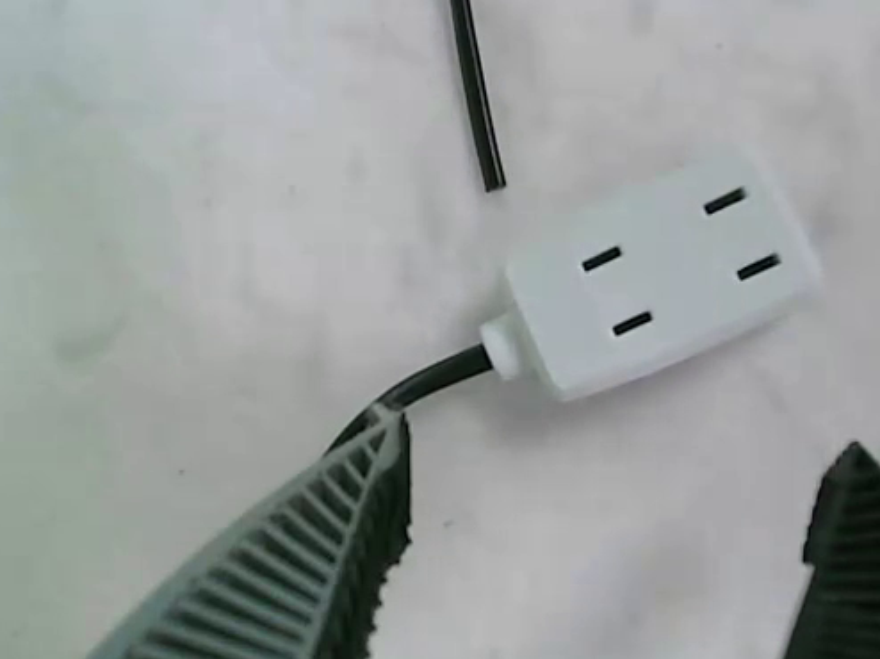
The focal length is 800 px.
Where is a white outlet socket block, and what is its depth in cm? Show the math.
Pixel: (660, 278)
Opposite edges: (521, 330), (791, 214)
Apparent size = sqrt((791 - 521)**2 + (330 - 214)**2) = 294 px
Actual size ~ 4.6 cm
Distance = focal length * actual size / apparent size = 800 * 4.6 / 294 = 12.5 cm
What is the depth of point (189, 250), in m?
0.17
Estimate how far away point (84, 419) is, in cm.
16.7
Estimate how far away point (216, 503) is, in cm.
16.1
